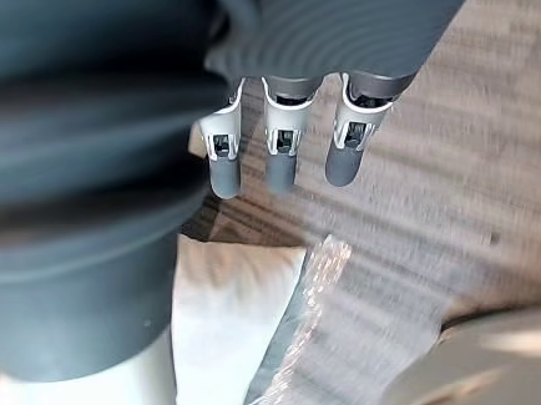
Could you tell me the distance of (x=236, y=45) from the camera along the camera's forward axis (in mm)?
69

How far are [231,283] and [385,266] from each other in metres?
0.25

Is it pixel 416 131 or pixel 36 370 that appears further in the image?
pixel 416 131

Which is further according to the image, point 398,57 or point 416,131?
point 416,131

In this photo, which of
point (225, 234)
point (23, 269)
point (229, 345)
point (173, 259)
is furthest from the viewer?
point (225, 234)

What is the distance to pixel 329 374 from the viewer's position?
0.60 metres

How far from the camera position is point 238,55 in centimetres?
7.3

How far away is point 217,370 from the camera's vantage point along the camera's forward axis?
1.704 feet

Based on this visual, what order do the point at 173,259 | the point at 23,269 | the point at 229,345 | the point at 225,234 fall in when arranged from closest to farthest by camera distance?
the point at 23,269
the point at 173,259
the point at 229,345
the point at 225,234

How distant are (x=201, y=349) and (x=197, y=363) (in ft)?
0.07

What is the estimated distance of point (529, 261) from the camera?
517 millimetres

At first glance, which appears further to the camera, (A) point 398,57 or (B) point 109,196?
(A) point 398,57

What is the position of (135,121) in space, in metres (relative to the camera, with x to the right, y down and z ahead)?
(-0.018, -0.011, 0.051)

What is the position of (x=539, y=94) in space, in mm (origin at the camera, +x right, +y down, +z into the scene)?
(365, -147, 535)

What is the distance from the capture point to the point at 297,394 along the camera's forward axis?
620mm

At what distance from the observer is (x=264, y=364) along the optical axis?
64.8cm

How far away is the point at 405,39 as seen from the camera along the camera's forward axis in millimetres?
83

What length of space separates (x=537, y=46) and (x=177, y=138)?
65.0cm

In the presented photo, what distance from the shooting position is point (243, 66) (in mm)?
79

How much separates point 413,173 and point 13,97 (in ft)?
1.97

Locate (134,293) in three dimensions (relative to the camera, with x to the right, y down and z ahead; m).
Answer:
(-0.023, 0.016, 0.063)

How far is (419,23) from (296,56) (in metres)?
0.03

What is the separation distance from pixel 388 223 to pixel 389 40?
54.0 centimetres
